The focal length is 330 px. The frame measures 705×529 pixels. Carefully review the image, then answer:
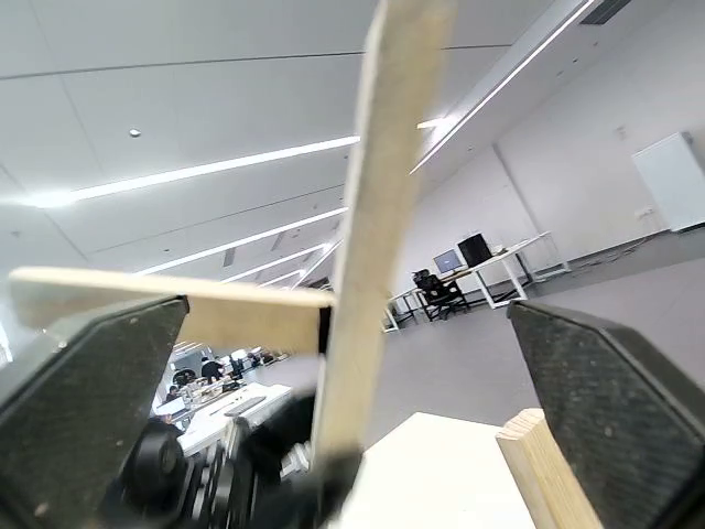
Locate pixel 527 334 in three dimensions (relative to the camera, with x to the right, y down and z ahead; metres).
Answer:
(0.045, 0.013, 0.085)

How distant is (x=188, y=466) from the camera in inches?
6.89

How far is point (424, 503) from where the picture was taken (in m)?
0.526

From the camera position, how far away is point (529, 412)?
0.209 m

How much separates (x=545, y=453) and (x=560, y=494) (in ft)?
0.066

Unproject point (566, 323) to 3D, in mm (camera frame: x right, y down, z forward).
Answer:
(46, 8, 71)

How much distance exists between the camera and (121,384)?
0.069 meters

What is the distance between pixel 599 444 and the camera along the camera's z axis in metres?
0.061

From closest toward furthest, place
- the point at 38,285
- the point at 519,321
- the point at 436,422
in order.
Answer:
the point at 519,321, the point at 38,285, the point at 436,422

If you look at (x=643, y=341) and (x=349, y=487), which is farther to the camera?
(x=349, y=487)

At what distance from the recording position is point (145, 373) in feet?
0.255

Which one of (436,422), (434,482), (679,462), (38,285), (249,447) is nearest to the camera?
(679,462)

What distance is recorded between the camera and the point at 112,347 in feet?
0.216

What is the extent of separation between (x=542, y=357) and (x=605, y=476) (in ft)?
0.085

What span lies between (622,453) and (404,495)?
2.007 feet

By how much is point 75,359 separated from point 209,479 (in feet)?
0.478

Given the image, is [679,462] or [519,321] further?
[519,321]

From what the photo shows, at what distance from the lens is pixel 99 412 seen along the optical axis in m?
0.062

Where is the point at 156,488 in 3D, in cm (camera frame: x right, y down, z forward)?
(-9.2, 9.7, 15.8)

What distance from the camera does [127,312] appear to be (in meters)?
0.071

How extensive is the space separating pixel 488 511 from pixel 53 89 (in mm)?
2497

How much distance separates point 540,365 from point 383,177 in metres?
0.083

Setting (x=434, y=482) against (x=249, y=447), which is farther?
(x=434, y=482)
